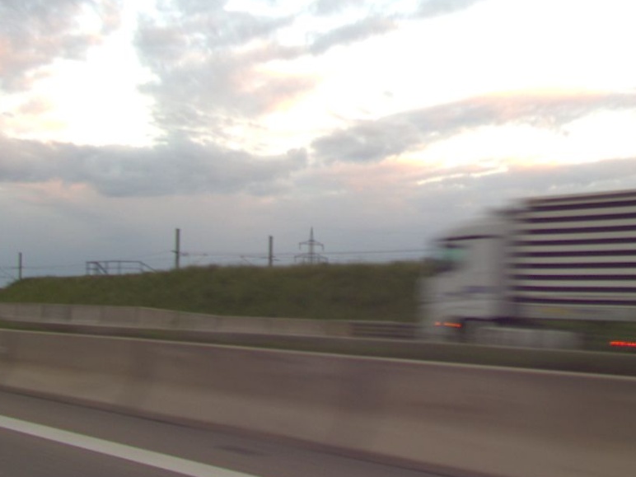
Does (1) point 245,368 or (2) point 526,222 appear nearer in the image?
(1) point 245,368

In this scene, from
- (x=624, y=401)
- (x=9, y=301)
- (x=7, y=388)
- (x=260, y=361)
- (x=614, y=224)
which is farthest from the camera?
(x=9, y=301)

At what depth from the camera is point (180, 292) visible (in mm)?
49866

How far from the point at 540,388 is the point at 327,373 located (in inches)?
84.2

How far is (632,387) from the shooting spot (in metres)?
5.28

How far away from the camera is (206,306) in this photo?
45.8 metres

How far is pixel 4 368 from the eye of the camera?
1208 cm

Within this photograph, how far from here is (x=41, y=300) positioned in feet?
200

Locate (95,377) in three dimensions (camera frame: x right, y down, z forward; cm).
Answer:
(-269, 166, 1020)

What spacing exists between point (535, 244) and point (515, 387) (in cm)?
1427

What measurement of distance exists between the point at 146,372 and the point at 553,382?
525cm

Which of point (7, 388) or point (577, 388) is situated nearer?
point (577, 388)

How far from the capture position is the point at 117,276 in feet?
203

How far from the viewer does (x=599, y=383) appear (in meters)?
5.44

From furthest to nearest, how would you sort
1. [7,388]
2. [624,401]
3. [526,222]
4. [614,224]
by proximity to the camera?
[526,222]
[614,224]
[7,388]
[624,401]

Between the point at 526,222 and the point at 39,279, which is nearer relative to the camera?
the point at 526,222

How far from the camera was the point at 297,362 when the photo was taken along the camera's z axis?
300 inches

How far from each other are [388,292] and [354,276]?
3.43 metres

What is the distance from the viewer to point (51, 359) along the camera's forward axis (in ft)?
36.3

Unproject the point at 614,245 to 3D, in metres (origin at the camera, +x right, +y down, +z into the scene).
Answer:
(6.66, 0.14, 18.02)

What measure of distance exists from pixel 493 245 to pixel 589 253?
249cm

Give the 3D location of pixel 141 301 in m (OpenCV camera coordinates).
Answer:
(-10.73, 3.75, 51.29)

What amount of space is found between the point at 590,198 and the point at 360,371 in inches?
513
